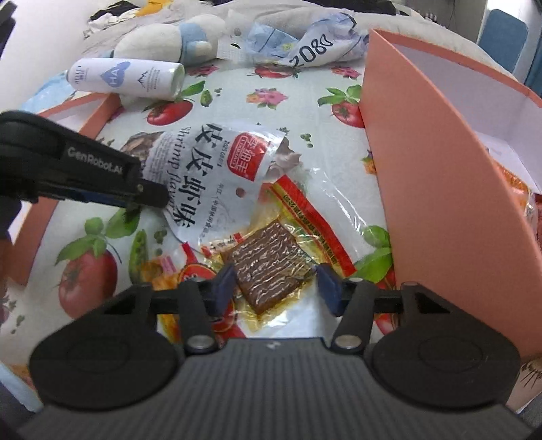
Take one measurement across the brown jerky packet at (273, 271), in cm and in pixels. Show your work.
True span ≈ 4.5 cm
Opposite edges: (251, 235), (288, 294)
Span in the image = sqrt((288 - 251)^2 + (294 - 235)^2) = 70 px
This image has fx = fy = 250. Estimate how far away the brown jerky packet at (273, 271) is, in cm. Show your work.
Depth = focal length * true span / span in the image = 250 * 4.5 / 70 = 16.1 cm
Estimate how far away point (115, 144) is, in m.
0.274
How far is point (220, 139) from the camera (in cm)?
18.1
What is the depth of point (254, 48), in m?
0.400
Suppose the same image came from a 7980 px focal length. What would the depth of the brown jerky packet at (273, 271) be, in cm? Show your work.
Depth = focal length * true span / span in the image = 7980 * 4.5 / 70 = 513.0 cm
